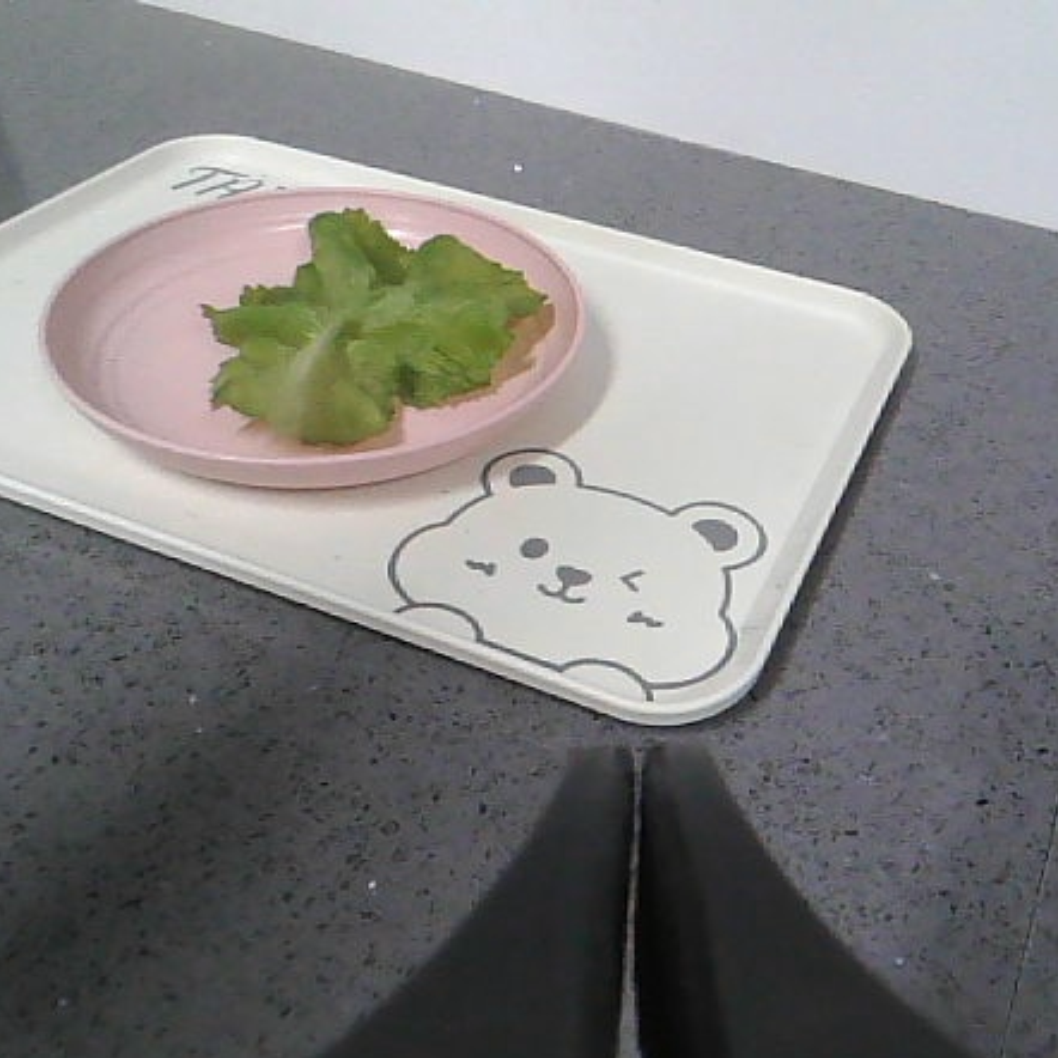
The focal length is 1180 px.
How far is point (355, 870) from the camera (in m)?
0.299
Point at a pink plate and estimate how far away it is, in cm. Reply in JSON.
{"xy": [132, 353], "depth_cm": 45.4}
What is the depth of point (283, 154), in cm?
60.0
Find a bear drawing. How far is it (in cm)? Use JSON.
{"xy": [602, 585], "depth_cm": 38.6}
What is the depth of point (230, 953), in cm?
27.9
